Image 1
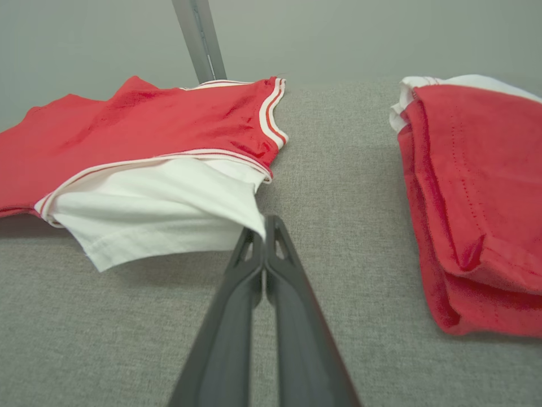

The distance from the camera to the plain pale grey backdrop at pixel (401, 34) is 57.3 centimeters.
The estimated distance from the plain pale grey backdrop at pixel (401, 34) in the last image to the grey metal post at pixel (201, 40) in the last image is 42.6 centimeters.
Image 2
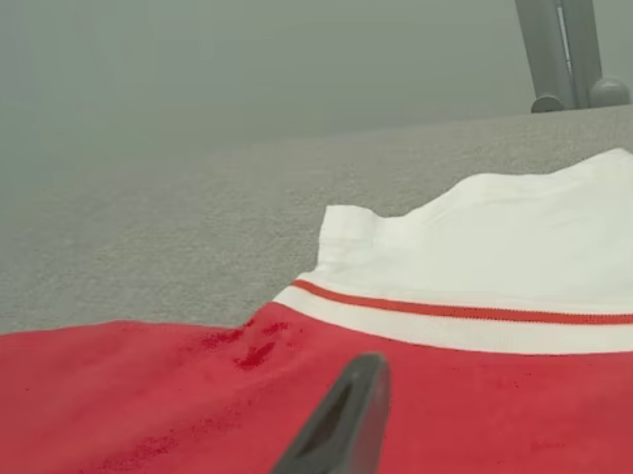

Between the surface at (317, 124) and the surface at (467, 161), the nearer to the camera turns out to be the surface at (467, 161).
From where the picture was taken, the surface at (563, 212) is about 23.9 centimeters away.
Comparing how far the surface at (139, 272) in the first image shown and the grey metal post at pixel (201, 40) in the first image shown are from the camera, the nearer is the surface at (139, 272) in the first image shown.
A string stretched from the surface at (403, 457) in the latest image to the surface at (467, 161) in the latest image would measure 18.3 centimeters.
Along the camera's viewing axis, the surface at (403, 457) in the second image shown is 17.3 centimeters out.
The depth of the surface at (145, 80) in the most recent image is 89.2 centimeters.
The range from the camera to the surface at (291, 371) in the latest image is 21.6 centimeters.
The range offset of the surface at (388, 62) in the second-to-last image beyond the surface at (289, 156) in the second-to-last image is 37.4 centimeters.
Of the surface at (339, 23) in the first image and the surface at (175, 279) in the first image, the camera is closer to the surface at (175, 279) in the first image.
